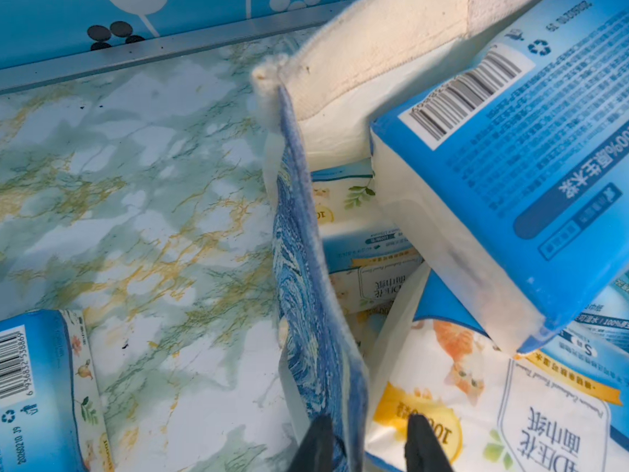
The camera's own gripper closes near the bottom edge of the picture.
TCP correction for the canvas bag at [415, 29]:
Right 0.7 inches, up 3.5 inches.
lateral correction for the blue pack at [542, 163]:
Right.
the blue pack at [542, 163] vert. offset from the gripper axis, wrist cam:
Up 2.0 inches.
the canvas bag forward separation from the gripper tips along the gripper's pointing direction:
3.0 inches.
